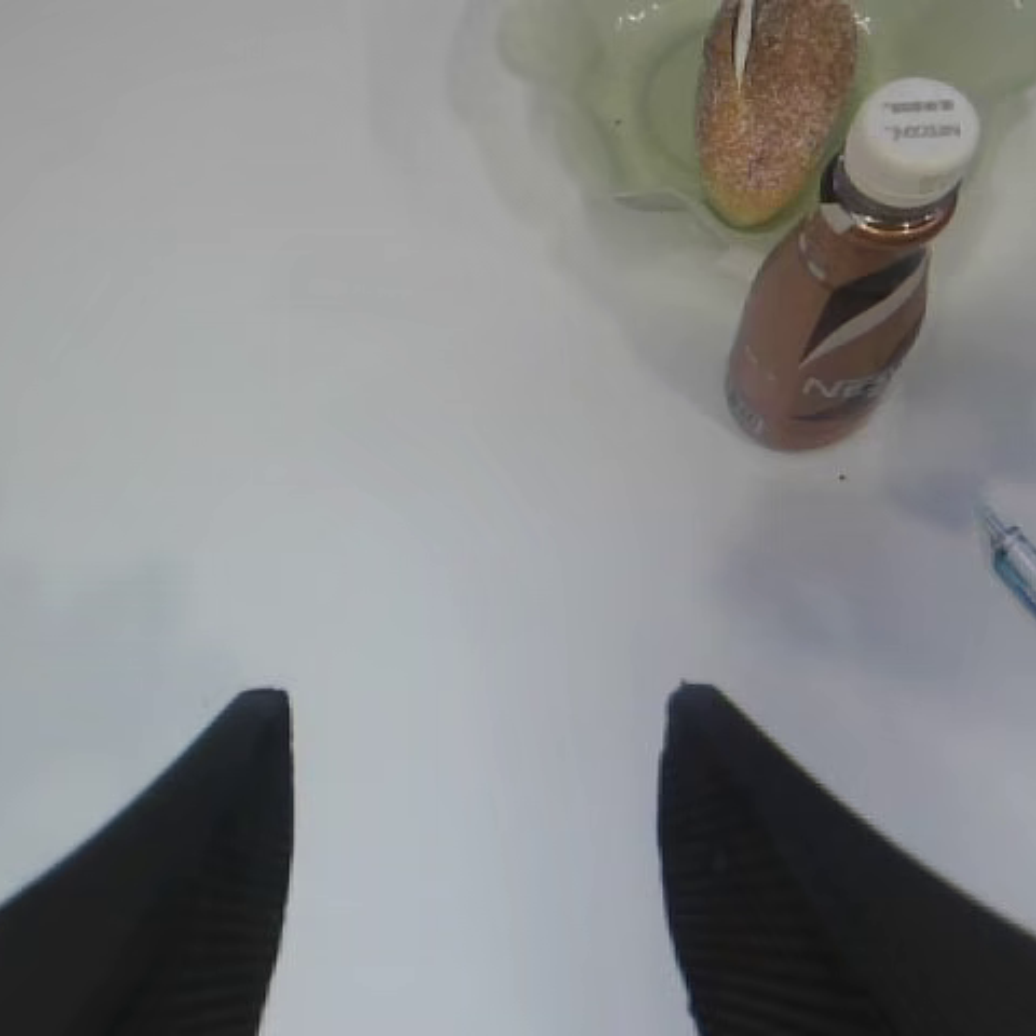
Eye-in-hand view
Please work out how wide the bottle seen at [838, 292] is.
Close to 2.0 in.
I need to know which of the bread seen at [767, 124] and the bottle seen at [838, 292] is farther from the camera.
It would be the bread.
